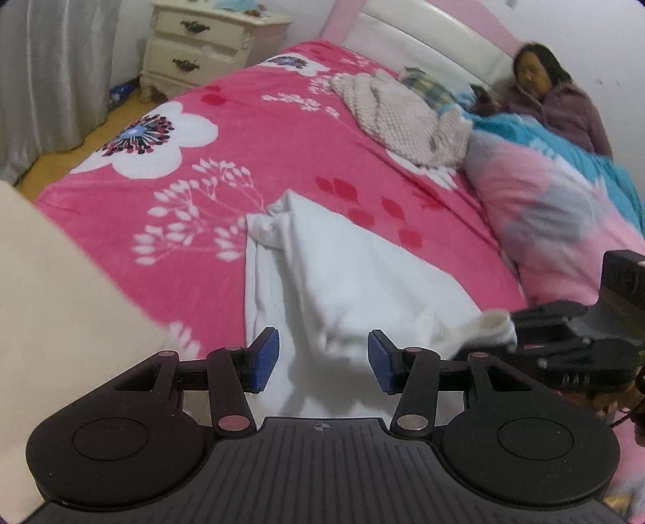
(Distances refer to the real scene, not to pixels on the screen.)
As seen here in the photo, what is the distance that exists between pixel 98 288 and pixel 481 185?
0.73m

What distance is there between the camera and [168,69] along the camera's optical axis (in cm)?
96.1

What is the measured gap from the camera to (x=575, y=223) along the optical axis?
1.370 ft

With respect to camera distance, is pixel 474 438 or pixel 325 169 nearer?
pixel 474 438

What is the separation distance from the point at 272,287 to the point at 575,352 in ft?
0.87

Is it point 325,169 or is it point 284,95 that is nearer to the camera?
point 325,169

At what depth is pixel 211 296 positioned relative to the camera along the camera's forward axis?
0.28 m

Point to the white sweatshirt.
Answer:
(355, 282)

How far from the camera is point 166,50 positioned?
2.928 feet

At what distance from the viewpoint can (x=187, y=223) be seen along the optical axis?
0.31 meters

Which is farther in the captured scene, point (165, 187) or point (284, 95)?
point (284, 95)

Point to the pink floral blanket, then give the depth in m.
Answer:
[250, 133], 0.455 m

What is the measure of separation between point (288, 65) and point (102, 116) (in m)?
0.84

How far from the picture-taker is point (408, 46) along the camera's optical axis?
98.4 centimetres

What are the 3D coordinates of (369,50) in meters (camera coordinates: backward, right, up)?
(-1.030, 0.186, 0.899)

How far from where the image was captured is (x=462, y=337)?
17.4 cm

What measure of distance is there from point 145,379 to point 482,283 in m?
0.51

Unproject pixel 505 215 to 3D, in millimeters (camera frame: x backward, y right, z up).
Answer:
(-554, 379, 106)

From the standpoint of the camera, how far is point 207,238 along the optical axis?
310 mm
